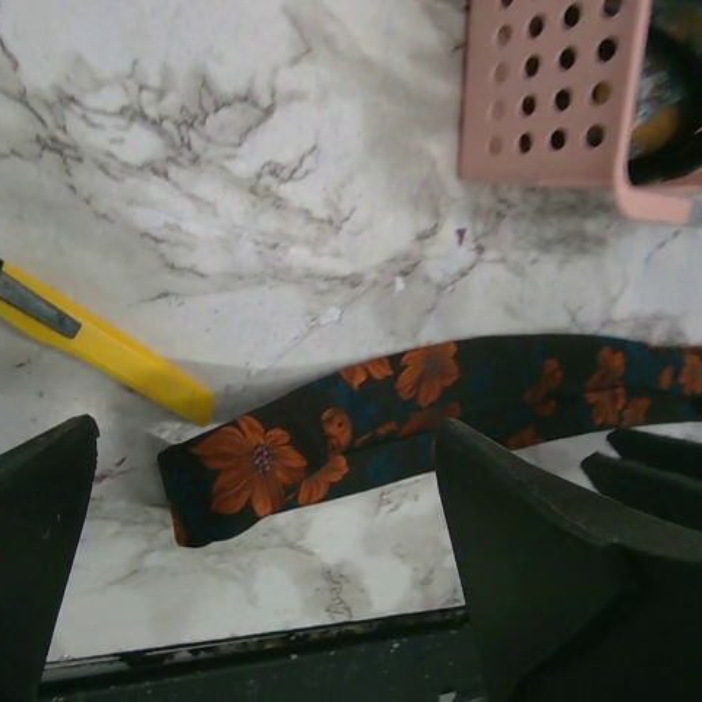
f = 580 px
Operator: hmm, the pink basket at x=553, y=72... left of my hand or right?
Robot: right
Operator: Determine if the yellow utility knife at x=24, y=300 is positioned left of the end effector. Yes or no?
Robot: yes
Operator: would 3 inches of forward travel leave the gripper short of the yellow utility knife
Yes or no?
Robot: no
